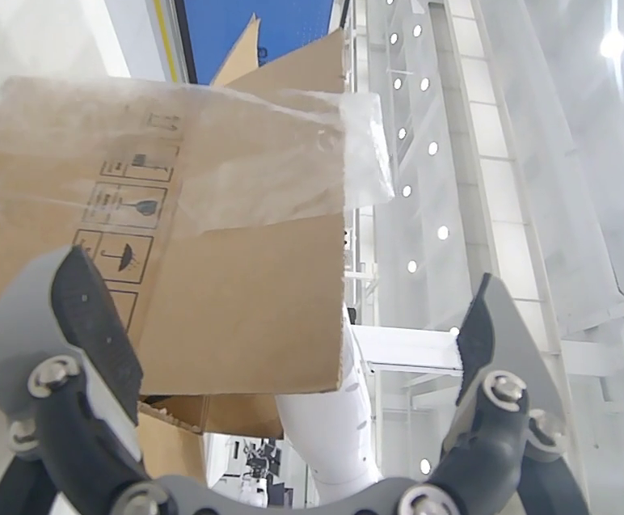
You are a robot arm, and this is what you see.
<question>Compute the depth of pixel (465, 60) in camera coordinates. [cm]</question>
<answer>633 centimeters</answer>
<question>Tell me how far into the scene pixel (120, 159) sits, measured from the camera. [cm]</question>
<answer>23 centimeters</answer>
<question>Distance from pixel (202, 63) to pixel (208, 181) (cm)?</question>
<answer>287 centimeters</answer>
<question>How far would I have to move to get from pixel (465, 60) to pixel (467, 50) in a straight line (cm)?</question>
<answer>20 centimeters</answer>
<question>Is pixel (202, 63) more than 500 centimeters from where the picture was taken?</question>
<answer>nope</answer>
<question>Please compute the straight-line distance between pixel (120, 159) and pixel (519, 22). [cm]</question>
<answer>753 centimeters</answer>
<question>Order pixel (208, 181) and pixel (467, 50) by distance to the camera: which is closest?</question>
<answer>pixel (208, 181)</answer>
